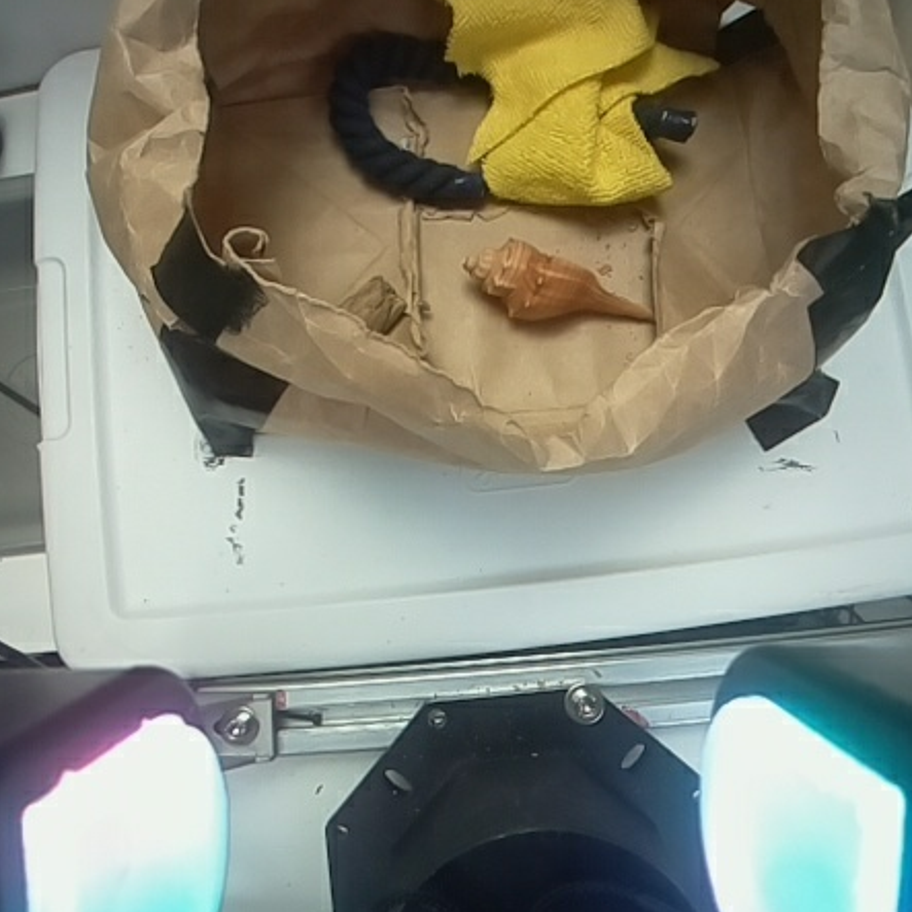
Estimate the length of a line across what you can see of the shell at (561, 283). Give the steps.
Real span ≈ 2.5 cm
Edge pixels: (546, 321), (570, 262)
Apparent span = √((570 − 546)² + (321 − 262)²) = 64 px
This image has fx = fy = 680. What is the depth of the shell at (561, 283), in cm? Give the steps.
Depth = focal length × real span / apparent span = 680 × 2.5 / 64 = 26.6 cm
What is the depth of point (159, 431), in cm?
29.6
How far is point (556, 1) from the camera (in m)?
0.26
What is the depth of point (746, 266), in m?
0.28
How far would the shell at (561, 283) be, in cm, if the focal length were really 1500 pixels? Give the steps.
Depth = focal length × real span / apparent span = 1500 × 2.5 / 64 = 58.6 cm
